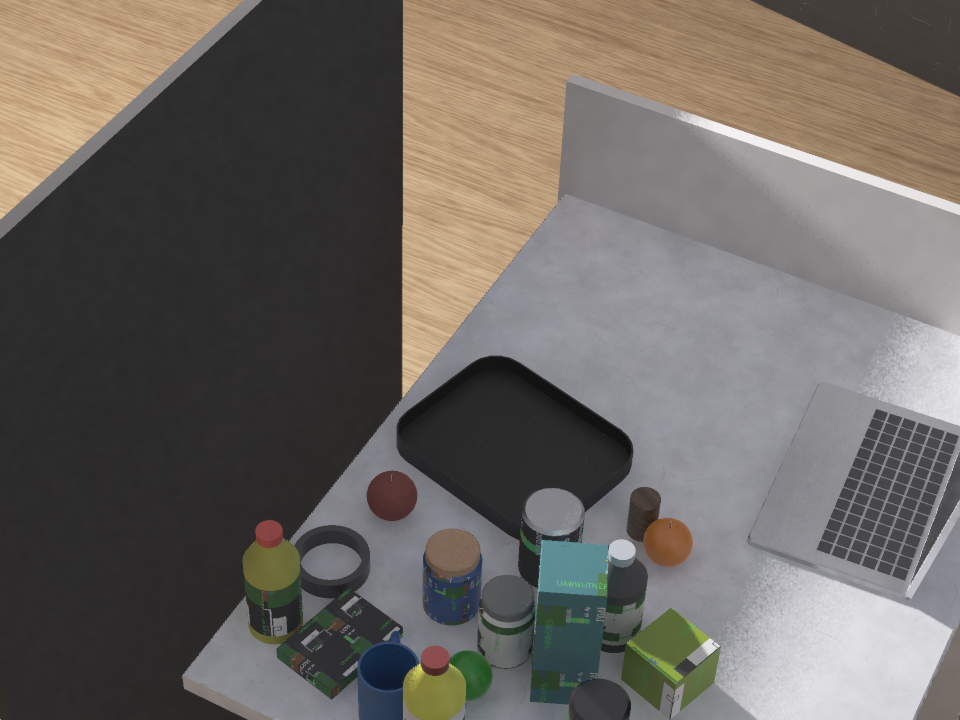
The camera depth at the cylinder near (642, 511) is 2.34 metres.
In this photo, of point (457, 65) and the bottle near (434, 688), the more distant one is point (457, 65).
Between point (834, 418) and the ball near (473, 672), the one that lies farther from the camera is point (834, 418).
The mug near (383, 679) is at a depth of 2.20 metres.
